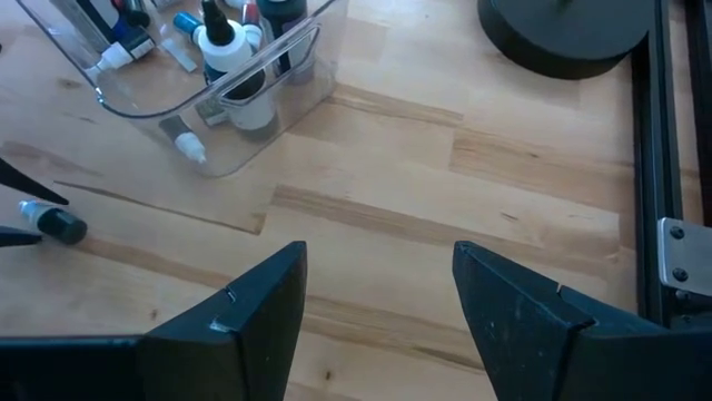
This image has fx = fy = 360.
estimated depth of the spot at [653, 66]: 12 in
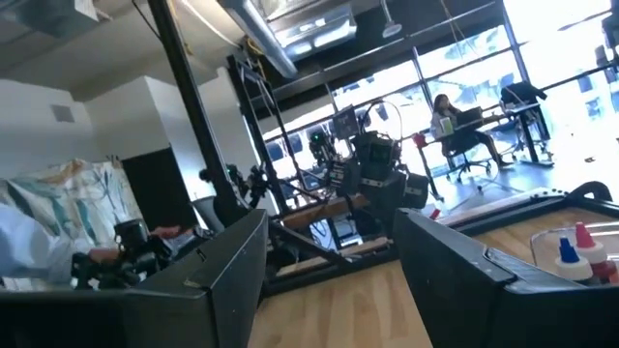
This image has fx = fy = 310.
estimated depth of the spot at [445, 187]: 154 in
